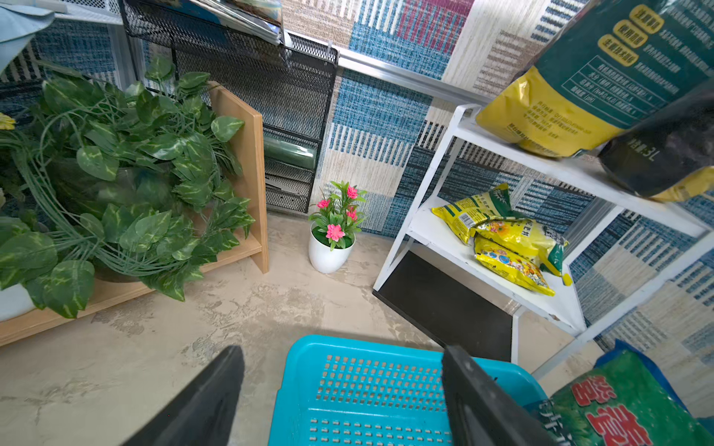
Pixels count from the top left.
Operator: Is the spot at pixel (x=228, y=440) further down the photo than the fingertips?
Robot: yes
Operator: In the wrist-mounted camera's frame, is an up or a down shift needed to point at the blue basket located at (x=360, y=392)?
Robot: down
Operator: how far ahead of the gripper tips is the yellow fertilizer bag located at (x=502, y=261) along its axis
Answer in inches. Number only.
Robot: 10.0
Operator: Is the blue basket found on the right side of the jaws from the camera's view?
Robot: yes
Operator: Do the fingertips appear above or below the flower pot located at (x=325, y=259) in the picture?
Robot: below
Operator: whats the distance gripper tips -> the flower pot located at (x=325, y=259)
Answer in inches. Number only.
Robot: 16.8
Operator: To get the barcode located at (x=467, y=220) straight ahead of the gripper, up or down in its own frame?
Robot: down
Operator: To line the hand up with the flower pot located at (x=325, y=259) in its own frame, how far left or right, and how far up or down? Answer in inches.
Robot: 1.6 left, 8.7 down
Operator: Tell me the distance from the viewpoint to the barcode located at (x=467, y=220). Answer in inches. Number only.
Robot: 17.6
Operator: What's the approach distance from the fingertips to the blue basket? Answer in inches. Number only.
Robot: 5.4
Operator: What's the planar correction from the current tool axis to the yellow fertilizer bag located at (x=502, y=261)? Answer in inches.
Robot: 9.6 right, 5.7 down
